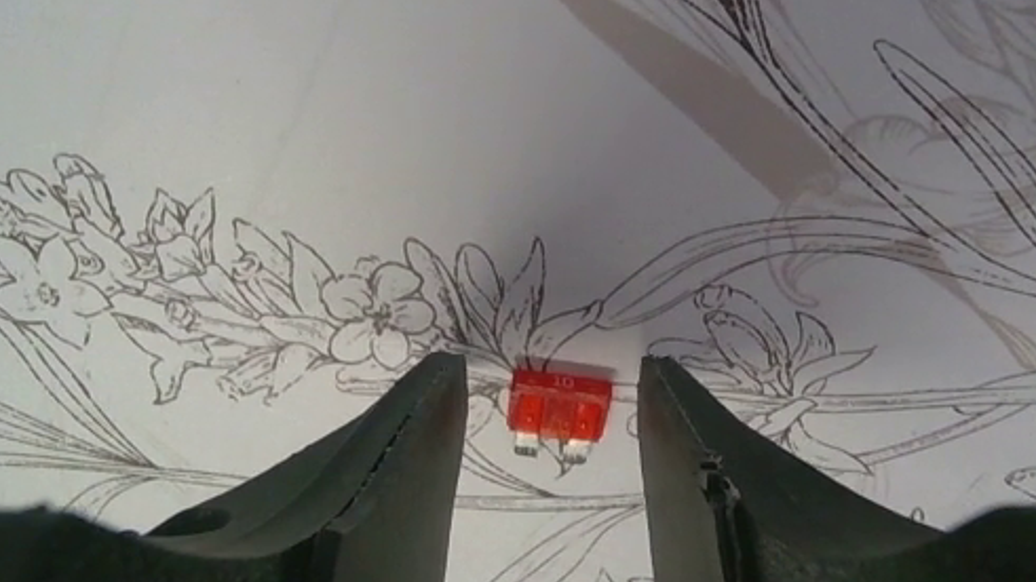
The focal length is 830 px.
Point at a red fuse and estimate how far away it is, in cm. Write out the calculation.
Position in the image: (560, 403)
Edge pixels: (508, 411), (607, 420)
Size in the image = √((607 − 508)² + (420 − 411)²) = 99 px
Actual size ≈ 1.9 cm
Distance = focal length × actual size / size in the image = 830 × 1.9 / 99 = 15.9 cm
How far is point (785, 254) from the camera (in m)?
0.147
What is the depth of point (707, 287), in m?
0.150
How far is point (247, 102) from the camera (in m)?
0.137
